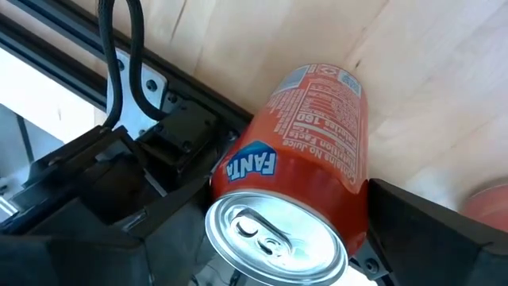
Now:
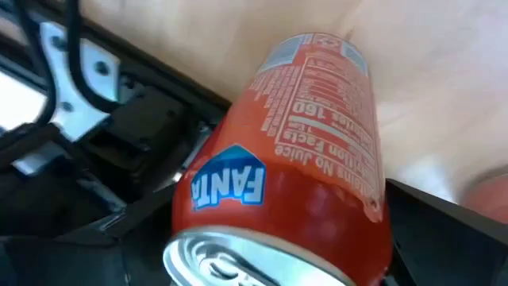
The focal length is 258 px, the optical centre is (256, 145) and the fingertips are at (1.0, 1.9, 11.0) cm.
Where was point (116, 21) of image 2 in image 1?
[164, 47]
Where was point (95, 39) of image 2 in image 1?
[148, 61]
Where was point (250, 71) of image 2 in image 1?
[268, 93]
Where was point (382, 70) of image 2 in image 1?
[382, 94]
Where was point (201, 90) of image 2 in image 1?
[231, 106]
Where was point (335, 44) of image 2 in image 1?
[334, 72]
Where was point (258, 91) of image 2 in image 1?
[273, 107]
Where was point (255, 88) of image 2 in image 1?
[271, 105]
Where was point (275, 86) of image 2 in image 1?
[285, 103]
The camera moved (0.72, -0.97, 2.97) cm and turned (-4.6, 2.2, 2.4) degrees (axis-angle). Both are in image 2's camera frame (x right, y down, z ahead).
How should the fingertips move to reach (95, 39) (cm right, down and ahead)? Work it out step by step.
In image 1: (148, 61)
Lens distortion: small
Without the rotation = (148, 61) rotated by (4.6, -2.2, -2.4) degrees = (129, 41)
Shift in x = 129 - 95 = 34 px
Pixels from centre = 129 - 256 = -127 px
Depth = (focal length * move right - pixels from centre * move ahead) / shift = (258 * 0.72 - (-127) * 2.97) / 34 = (185.76 - (-377.19)) / 34 = 562.95 / 34 = 16.6 cm
Right of the camera ≈ -10.5 cm
Down from the camera ≈ -6.9 cm
From the fingertips = (right, down, depth) - fingertips = (-10.5, -6.9, 16.6) - (1.0, 1.9, 11.0) = (-11.5, -8.8, 5.6) cm
If I closed now, would that point be between the fingertips? no
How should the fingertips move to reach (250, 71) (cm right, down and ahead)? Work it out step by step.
In image 1: (268, 93)
Lens distortion: small
Without the rotation = (268, 93) rotated by (4.6, -2.2, -2.4) degrees = (256, 71)
Shift in x = 256 - 250 = 6 px, too small to triangulate
Estimated depth ≈ 16.6 cm
Right of the camera = (x - centre x) * depth / focal length = (250 - 256) * 16.6 / 258 = -0.4 cm
Down from the camera = (y - centre y) * depth / focal length = (71 - 145) * 16.6 / 258 = -4.8 cm
From the fingertips = (right, down, depth) - fingertips = (-0.4, -4.8, 16.6) - (1.0, 1.9, 11.0) = (-1.4, -6.7, 5.6) cm
If I closed now, would that point be between the fingertips? no
